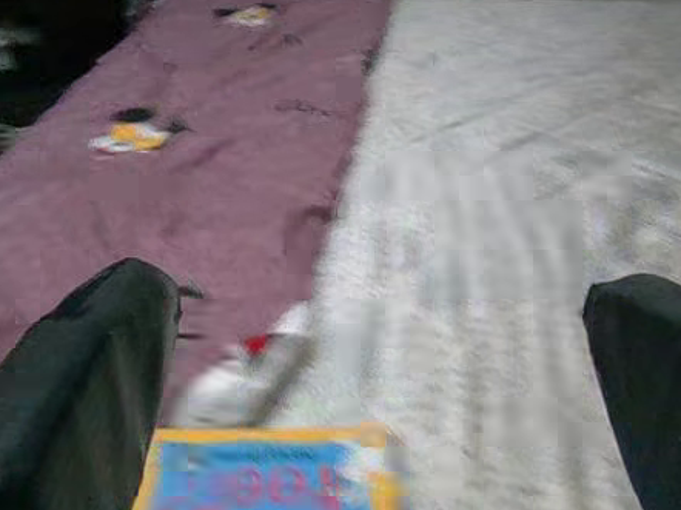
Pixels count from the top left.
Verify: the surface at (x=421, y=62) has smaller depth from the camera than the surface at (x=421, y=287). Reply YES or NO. NO.
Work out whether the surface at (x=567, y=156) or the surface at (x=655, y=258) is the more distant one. surface at (x=567, y=156)
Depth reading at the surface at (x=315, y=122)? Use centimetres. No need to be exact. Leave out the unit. 79
